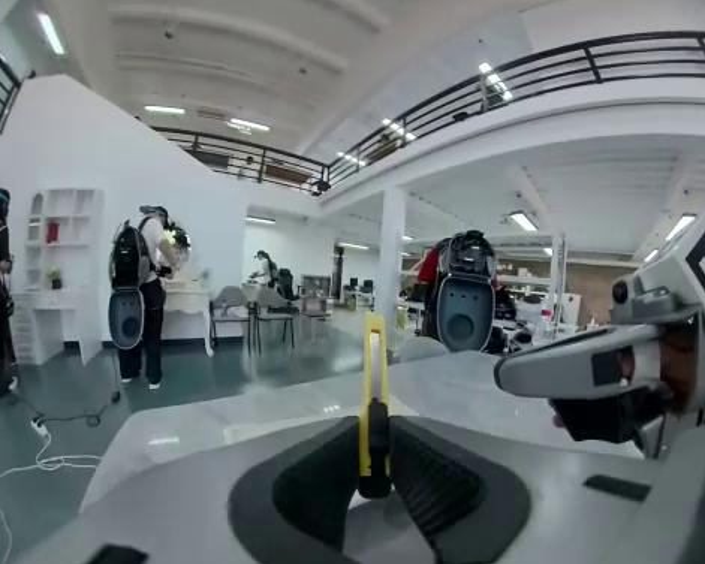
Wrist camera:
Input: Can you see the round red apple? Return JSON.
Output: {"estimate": false}
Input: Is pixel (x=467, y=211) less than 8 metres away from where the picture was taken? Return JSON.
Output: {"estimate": true}
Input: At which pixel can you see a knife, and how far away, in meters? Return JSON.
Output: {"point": [371, 391], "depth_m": 0.11}
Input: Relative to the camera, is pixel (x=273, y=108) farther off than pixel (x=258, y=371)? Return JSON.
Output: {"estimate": true}
